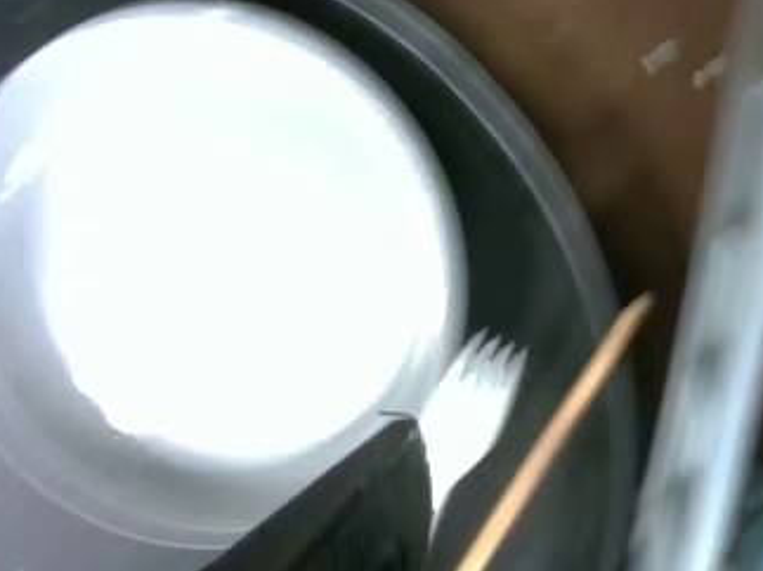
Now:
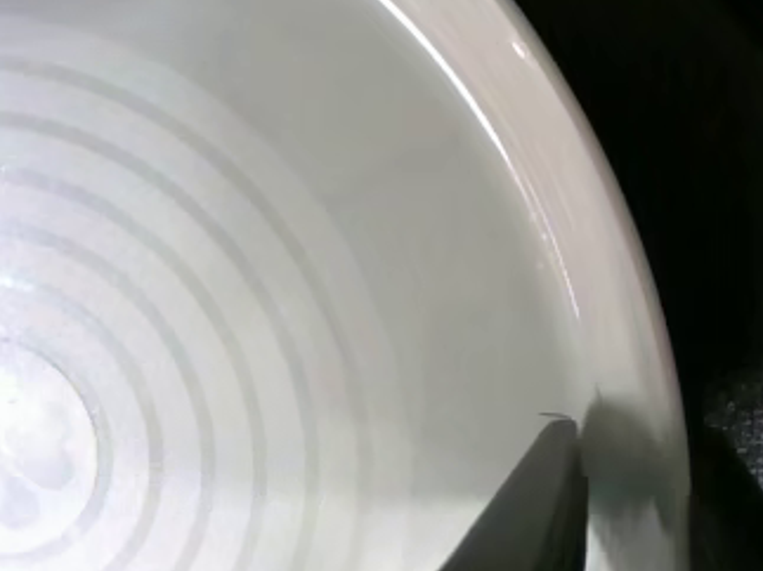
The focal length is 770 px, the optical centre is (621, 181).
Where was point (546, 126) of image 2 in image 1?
[367, 116]
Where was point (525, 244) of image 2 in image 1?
[372, 160]
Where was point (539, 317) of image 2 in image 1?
[383, 185]
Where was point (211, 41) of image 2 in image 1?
[248, 113]
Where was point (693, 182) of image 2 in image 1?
[424, 125]
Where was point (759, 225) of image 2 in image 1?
[450, 134]
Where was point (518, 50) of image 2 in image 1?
[350, 93]
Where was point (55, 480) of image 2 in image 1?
[227, 291]
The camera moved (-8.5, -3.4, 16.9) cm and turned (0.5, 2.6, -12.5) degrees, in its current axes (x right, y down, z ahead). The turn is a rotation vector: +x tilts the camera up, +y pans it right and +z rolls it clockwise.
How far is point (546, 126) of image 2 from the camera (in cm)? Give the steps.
In image 1: (367, 116)
Lens distortion: small
With the camera's turn undone = (367, 116) rotated by (-0.5, -2.6, 12.5) degrees = (348, 64)
Parallax in x = 348 − 546 = -198 px
Pixels from centre = 348 − 621 = -273 px
Depth = (focal length × move right − pixels from centre × move ahead) / parallax = (770 × (-8.5) − (-273) × 16.9) / (-198) = (-6545 − (-4613.7)) / (-198) = -1931.3 / (-198) = 9.8 cm
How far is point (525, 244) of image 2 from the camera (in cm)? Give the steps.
In image 1: (372, 160)
Lens distortion: small
With the camera's turn undone = (372, 160) rotated by (-0.5, -2.6, 12.5) degrees = (343, 108)
Parallax in x = 343 − 525 = -182 px
Pixels from centre = 343 − 621 = -278 px
Depth = (focal length × move right − pixels from centre × move ahead) / parallax = (770 × (-8.5) − (-278) × 16.9) / (-182) = (-6545 − (-4698.2)) / (-182) = -1846.8 / (-182) = 10.1 cm
